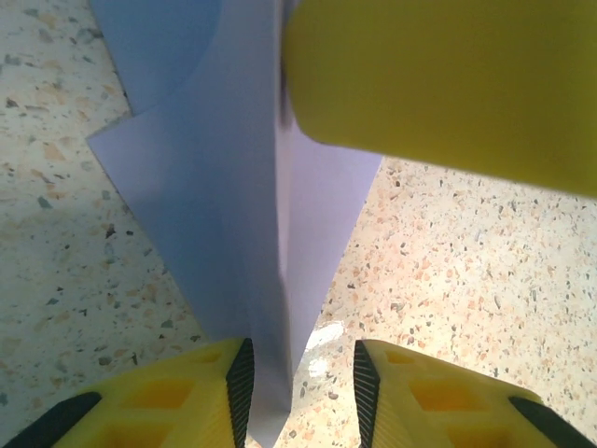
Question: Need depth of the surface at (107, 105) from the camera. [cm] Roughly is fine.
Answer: The camera is 9 centimetres from the surface at (107, 105).

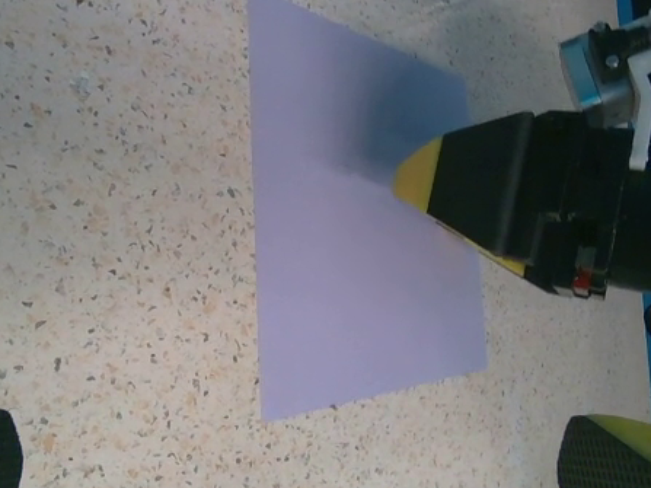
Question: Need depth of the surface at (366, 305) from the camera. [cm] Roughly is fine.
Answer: The camera is 30 centimetres from the surface at (366, 305).

